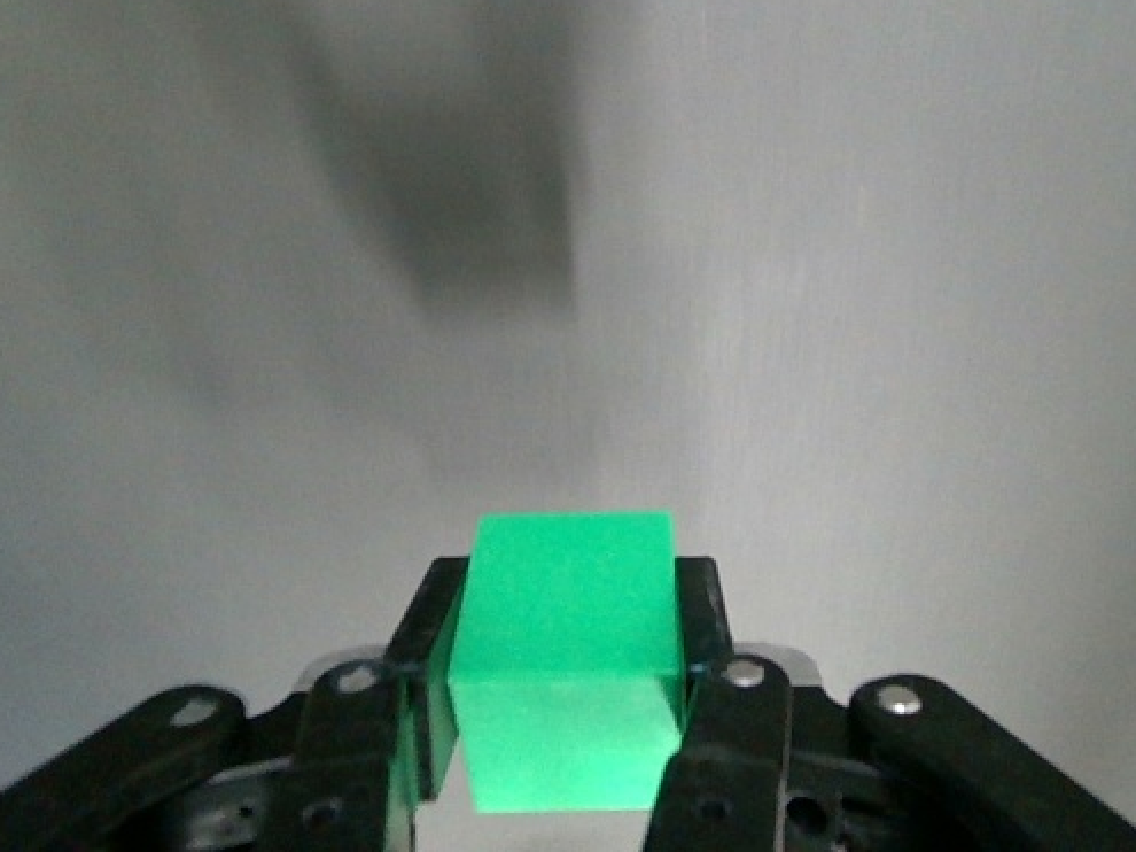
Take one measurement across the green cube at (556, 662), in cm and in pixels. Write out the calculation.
Physical size ≈ 3.5 cm
Edges: (448, 664), (684, 660)
Size in pixels = sqrt((684 - 448)^2 + (664 - 660)^2) = 236 px
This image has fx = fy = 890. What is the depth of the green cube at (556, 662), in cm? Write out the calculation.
Depth = focal length * physical size / size in pixels = 890 * 3.5 / 236 = 13.2 cm
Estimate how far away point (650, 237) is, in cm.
19.5
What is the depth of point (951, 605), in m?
0.270
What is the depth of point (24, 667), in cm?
26.0
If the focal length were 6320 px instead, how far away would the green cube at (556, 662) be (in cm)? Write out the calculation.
Depth = focal length * physical size / size in pixels = 6320 * 3.5 / 236 = 93.7 cm
